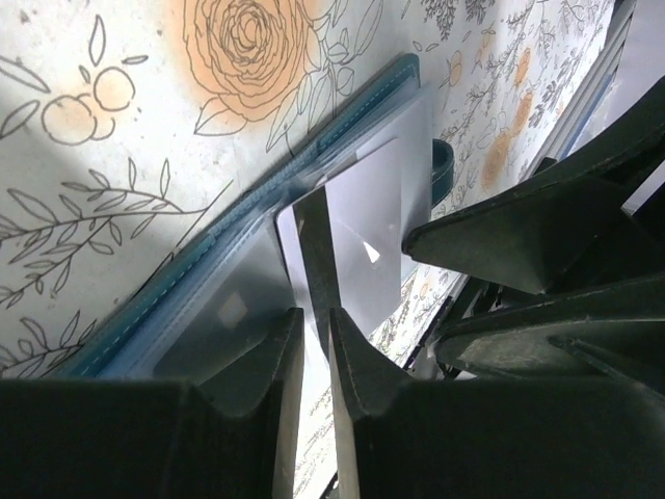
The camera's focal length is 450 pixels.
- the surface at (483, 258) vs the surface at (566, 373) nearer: The surface at (566, 373).
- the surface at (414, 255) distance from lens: 7.4in.
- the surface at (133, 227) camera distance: 3.9in.
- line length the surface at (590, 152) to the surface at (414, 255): 3.2in.
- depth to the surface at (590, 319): 5.1in.
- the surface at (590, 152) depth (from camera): 7.0in.
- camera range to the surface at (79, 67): 3.1in.
